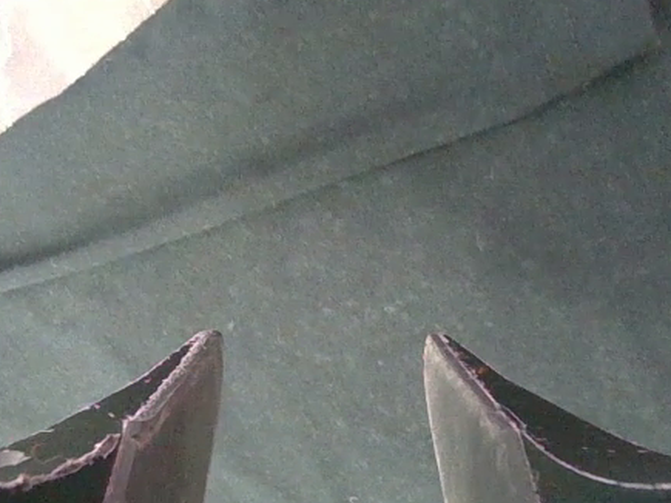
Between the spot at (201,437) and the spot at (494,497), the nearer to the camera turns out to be the spot at (494,497).
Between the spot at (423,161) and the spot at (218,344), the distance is 7.1cm.
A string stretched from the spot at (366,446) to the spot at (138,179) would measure 11.9cm.
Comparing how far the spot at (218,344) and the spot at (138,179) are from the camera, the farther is the spot at (138,179).
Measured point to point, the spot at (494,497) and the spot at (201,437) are 6.2cm apart.
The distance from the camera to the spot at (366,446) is 20.7cm.
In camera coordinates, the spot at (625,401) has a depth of 16.5cm.
